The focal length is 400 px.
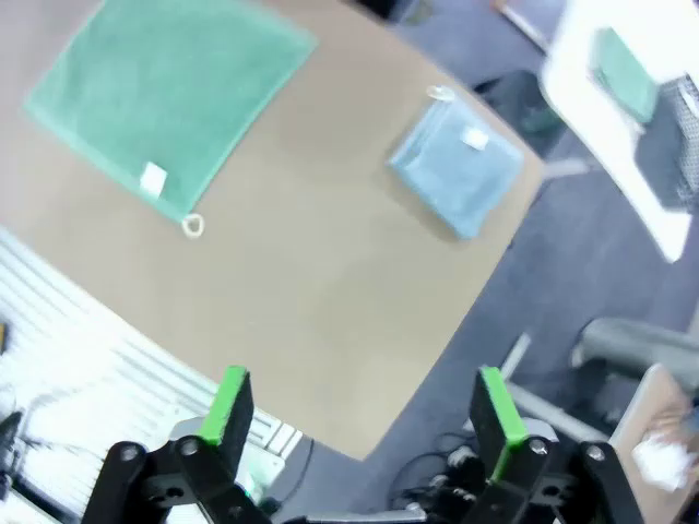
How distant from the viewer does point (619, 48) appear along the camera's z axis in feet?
2.064

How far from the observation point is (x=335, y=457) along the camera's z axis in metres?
1.535

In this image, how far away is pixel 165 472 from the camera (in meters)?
0.085

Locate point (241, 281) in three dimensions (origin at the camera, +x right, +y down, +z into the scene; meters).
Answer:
(-0.148, 0.014, 0.523)

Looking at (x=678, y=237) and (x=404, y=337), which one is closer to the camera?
(x=404, y=337)

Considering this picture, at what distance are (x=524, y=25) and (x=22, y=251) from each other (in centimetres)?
216.7

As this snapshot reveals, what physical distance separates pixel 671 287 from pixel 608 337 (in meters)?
1.083

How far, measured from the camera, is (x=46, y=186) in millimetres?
437

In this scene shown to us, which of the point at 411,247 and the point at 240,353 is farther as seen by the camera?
the point at 411,247

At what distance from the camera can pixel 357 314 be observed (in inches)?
22.35

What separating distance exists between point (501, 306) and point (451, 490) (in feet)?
2.712

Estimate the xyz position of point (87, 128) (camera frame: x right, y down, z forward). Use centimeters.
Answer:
(-37.3, -20.2, 44.8)

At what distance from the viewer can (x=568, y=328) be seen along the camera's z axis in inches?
70.47

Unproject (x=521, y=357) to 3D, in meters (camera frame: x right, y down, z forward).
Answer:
(0.800, 0.408, 1.720)

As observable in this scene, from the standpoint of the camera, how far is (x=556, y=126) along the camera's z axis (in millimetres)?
1083

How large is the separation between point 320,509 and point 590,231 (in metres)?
1.876

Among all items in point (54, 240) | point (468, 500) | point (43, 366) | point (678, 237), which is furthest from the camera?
point (468, 500)

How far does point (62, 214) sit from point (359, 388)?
1.660ft

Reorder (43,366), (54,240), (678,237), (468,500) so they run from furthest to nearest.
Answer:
(468,500) > (678,237) > (43,366) > (54,240)

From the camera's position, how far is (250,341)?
20.93 inches

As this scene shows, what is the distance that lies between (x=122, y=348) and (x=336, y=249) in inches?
16.52

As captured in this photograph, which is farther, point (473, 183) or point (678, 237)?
point (678, 237)

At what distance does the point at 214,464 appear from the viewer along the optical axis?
86 mm
